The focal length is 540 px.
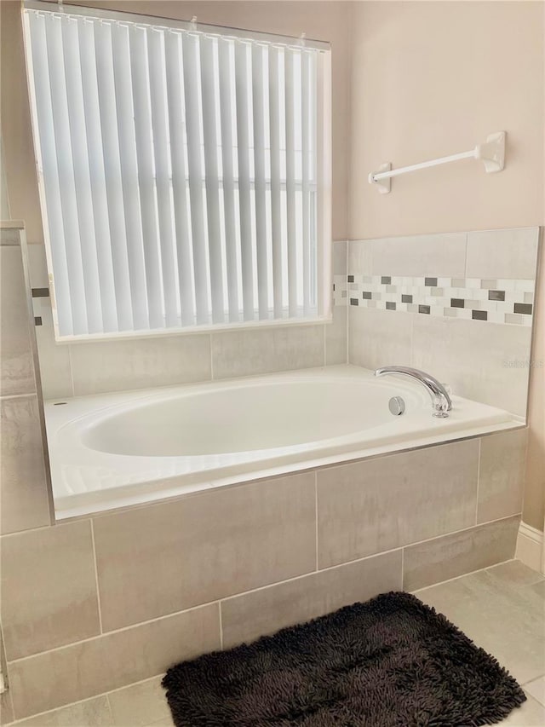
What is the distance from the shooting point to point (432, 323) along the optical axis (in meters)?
2.30

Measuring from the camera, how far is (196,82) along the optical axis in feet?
7.66

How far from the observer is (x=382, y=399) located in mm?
2410

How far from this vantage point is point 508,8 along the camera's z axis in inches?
70.5

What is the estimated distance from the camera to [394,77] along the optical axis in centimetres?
236

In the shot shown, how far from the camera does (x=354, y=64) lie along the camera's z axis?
261 cm

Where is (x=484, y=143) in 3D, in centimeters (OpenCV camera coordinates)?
(74, -76, 189)

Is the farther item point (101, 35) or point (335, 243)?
point (335, 243)

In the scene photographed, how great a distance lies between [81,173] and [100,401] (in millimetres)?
940

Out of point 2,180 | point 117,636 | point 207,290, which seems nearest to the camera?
point 117,636

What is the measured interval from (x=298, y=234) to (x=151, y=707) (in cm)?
205

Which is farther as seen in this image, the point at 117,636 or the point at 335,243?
the point at 335,243

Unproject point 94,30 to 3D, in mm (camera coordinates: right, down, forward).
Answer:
(-709, -1323, 2154)

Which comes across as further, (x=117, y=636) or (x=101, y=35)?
(x=101, y=35)

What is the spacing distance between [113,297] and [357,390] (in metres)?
1.17

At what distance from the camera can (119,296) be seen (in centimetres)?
237

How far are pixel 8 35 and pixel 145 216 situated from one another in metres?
0.81

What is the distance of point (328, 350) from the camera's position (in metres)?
2.86

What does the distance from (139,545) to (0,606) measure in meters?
0.34

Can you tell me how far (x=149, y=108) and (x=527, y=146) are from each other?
1.48m

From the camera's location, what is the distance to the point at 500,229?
6.33 feet

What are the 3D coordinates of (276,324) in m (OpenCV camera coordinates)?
(0.02, -0.19, 2.68)

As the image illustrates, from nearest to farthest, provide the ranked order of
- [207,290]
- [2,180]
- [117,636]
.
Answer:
1. [117,636]
2. [2,180]
3. [207,290]
